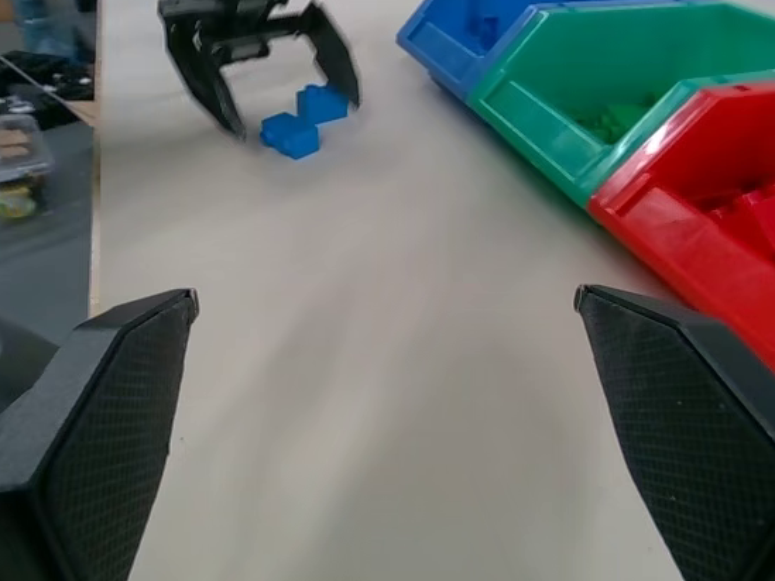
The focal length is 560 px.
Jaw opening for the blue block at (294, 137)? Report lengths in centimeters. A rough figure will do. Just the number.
2
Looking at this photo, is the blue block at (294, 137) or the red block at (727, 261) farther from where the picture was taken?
blue block
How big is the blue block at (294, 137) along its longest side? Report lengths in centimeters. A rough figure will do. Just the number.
4
